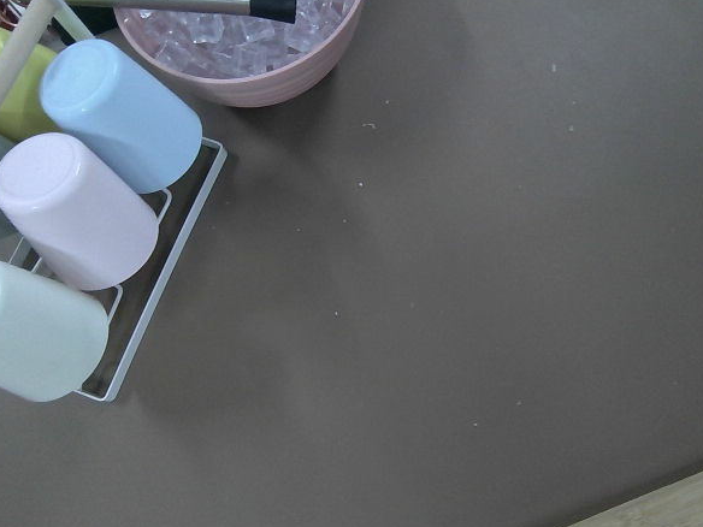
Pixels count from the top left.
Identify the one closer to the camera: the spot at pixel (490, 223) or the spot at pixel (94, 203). the spot at pixel (94, 203)
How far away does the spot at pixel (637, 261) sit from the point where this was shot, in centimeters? 43.2 cm
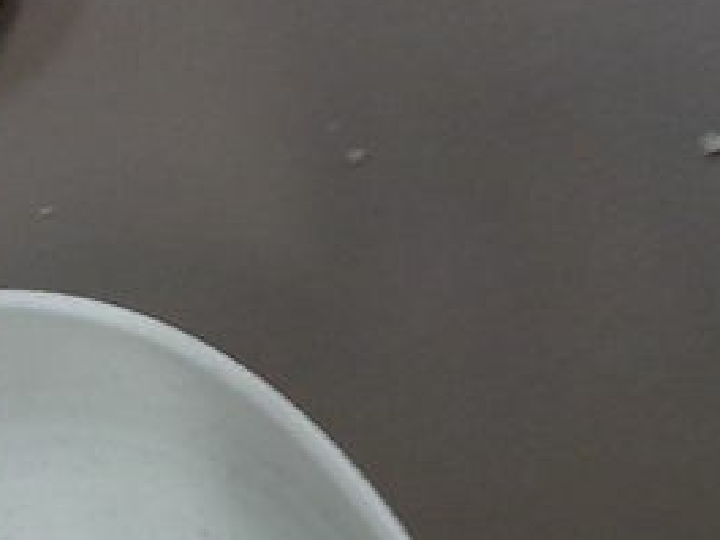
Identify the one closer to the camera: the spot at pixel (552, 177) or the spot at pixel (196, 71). the spot at pixel (552, 177)
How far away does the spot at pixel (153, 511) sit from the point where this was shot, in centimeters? 20.0 cm
